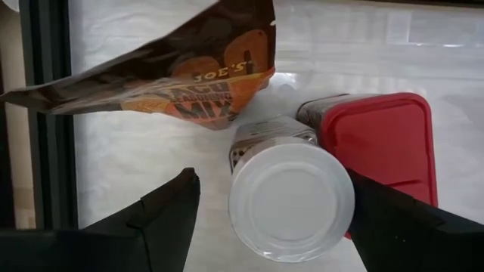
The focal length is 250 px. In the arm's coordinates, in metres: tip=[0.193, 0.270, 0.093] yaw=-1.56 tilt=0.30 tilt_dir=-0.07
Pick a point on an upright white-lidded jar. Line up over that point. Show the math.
Upright white-lidded jar: pixel (291, 196)
Going straight down, the gripper lands at: (266, 180)
Error right in the picture ≈ 0.005 m
Error up in the picture ≈ 0.001 m
Picture right, in the arm's axes = (cos(yaw), sin(yaw)) = (cos(-1.56), sin(-1.56)) = (0.011, -1.000)
Picture up, in the arm's axes = (-sin(yaw), cos(yaw)) = (1.000, 0.011)
Move = error right · picture right + error up · picture up = 0.005 · (0.011, -1.000) + 0.001 · (1.000, 0.011) = (0.001, -0.005) m
New position = tip + move = (0.193, 0.270) + (0.001, -0.005) = (0.194, 0.265) m
Length of the move = √(0.001² + (-0.005)²) = 0.005 m
Lined up before moving (within 0.02 m)? 0.005 < 0.02, so yes
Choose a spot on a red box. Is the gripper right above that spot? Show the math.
Red box: pixel (382, 140)
Going straight down, the gripper lands at: (266, 180)
Error right in the picture ≈ 0.051 m
Error up in the picture ≈ 0.018 m
Picture right, in the arm's axes = (cos(yaw), sin(yaw)) = (cos(-1.56), sin(-1.56)) = (0.011, -1.000)
Picture up, in the arm's axes = (-sin(yaw), cos(yaw)) = (1.000, 0.011)
Move = error right · picture right + error up · picture up = 0.051 · (0.011, -1.000) + 0.018 · (1.000, 0.011) = (0.019, -0.051) m
New position = tip + move = (0.193, 0.270) + (0.019, -0.051) = (0.212, 0.219) m
Length of the move = √(0.019² + (-0.051)²) = 0.054 m
Lined up (within 0.02 m)? 0.054 ≥ 0.02, so no
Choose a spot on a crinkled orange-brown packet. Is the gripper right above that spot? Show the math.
Crinkled orange-brown packet: pixel (181, 75)
Going straight down, the gripper lands at: (266, 180)
Error right in the picture ≈ -0.031 m
Error up in the picture ≈ 0.041 m
Picture right, in the arm's axes = (cos(yaw), sin(yaw)) = (cos(-1.56), sin(-1.56)) = (0.011, -1.000)
Picture up, in the arm's axes = (-sin(yaw), cos(yaw)) = (1.000, 0.011)
Move = error right · picture right + error up · picture up = -0.031 · (0.011, -1.000) + 0.041 · (1.000, 0.011) = (0.041, 0.031) m
New position = tip + move = (0.193, 0.270) + (0.041, 0.031) = (0.234, 0.301) m
Length of the move = √(0.041² + 0.031²) = 0.051 m
Lined up (within 0.02 m)? 0.051 ≥ 0.02, so no
